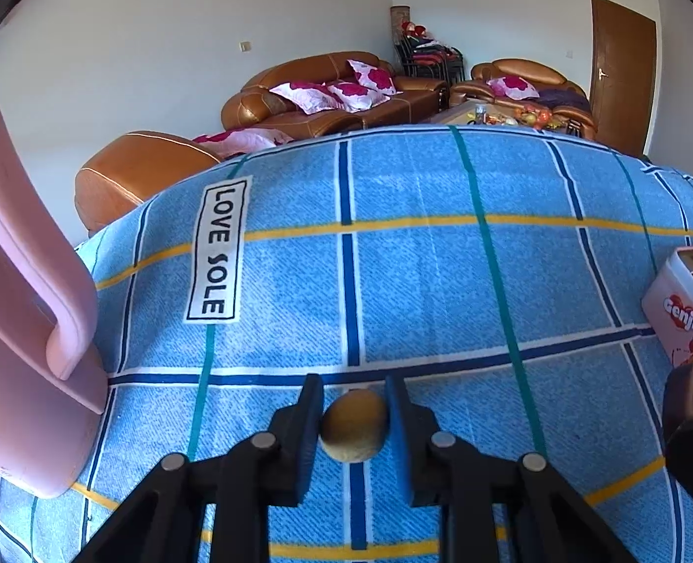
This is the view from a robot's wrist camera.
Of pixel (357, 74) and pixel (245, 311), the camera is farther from pixel (357, 74).
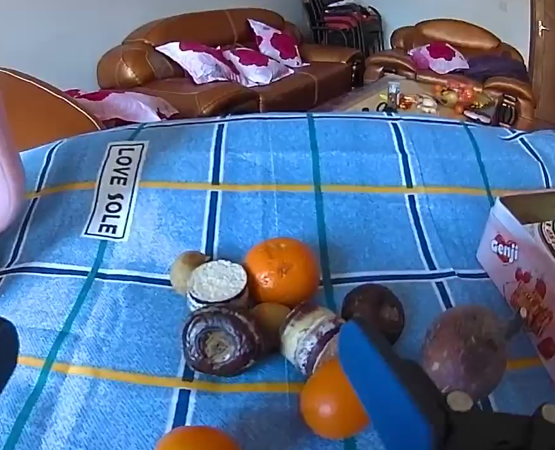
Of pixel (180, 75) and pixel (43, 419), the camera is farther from pixel (180, 75).
